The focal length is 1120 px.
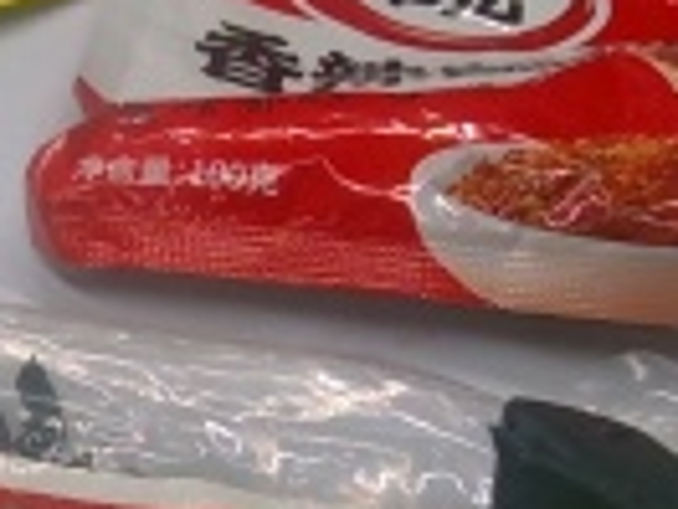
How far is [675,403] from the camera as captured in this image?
0.214 metres

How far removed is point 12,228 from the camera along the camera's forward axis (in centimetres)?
21.9

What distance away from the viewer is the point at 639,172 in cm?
21.0

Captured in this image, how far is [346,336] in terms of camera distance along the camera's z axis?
21.2 cm

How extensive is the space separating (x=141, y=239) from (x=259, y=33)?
0.331 feet

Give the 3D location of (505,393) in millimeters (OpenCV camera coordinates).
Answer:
(29, 25, 209)

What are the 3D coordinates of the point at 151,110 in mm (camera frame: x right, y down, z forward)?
(-35, -27, 209)

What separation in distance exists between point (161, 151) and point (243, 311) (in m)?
0.034

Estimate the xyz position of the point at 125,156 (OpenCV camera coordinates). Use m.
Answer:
(-0.038, -0.018, 0.201)

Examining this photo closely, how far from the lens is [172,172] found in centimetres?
20.0

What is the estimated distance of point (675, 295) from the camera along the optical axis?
20.7 centimetres

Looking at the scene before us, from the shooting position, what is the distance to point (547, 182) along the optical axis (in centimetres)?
20.6

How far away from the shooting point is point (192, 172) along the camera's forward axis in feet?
0.656

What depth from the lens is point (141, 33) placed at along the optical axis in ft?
0.905
